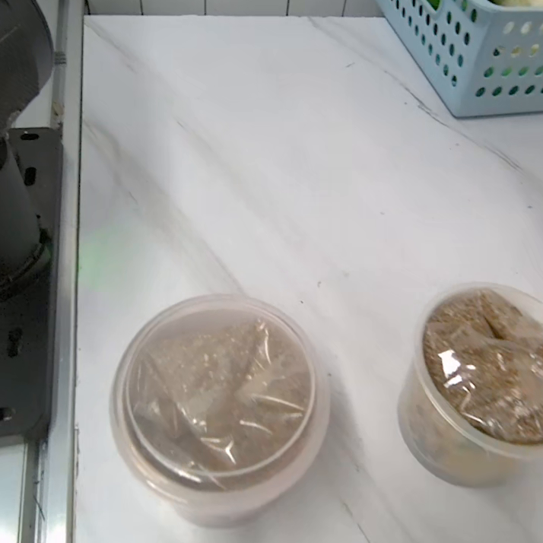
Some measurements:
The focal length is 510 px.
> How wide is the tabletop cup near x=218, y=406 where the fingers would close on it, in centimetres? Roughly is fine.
About 8 centimetres, judging by the image.
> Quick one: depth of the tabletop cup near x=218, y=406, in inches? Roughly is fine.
About 7 inches.
